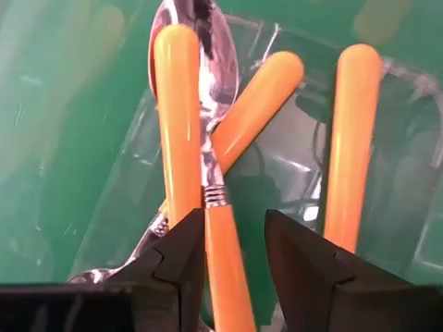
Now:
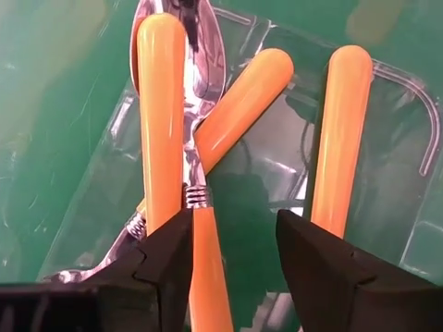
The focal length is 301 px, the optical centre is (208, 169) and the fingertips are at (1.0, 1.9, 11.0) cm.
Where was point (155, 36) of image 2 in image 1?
[171, 46]
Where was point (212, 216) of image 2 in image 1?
[230, 214]
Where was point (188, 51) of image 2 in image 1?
[203, 58]
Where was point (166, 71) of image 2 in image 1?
[182, 78]
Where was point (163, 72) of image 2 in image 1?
[179, 79]
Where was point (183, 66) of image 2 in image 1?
[198, 72]
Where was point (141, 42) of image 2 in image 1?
[158, 52]
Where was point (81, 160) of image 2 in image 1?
[105, 166]
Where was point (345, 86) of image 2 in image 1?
[354, 85]
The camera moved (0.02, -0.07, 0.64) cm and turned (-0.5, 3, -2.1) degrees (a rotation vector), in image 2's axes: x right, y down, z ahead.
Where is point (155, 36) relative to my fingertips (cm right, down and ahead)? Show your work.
Match in image 1: (171, 46)
Lens distortion: small
Without the rotation = (171, 46) rotated by (0.5, -3, 2.1) degrees = (159, 40)
Shift in x = 159 − 155 = 4 px, too small to triangulate
Depth ≈ 10.4 cm
Right of the camera = (x − centre x) × depth ÷ focal length = (155 − 208) × 10.4 ÷ 301 = -1.8 cm
Down from the camera = (y − centre y) × depth ÷ focal length = (36 − 169) × 10.4 ÷ 301 = -4.6 cm
From the fingertips = (right, down, depth) − fingertips = (-1.8, -4.6, 10.4) − (1.0, 1.9, 11.0) = (-2.8, -6.5, -0.6) cm
If I closed now, would that point be between the fingertips? no
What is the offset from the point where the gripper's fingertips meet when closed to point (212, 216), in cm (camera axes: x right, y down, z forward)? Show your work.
Match in image 1: (230, 214)
Lens distortion: small
Without the rotation = (230, 214) rotated by (0.5, -3, 2.1) degrees = (213, 212)
Shift in y = 212 − 216 = -4 px, too small to triangulate
Depth ≈ 11.2 cm
Right of the camera = (x − centre x) × depth ÷ focal length = (212 − 208) × 11.2 ÷ 301 = 0.1 cm
Down from the camera = (y − centre y) × depth ÷ focal length = (216 − 169) × 11.2 ÷ 301 = 1.7 cm
From the fingertips = (right, down, depth) − fingertips = (0.1, 1.7, 11.2) − (1.0, 1.9, 11.0) = (-0.9, -0.2, 0.2) cm
If I closed now, would that point be between the fingertips? yes
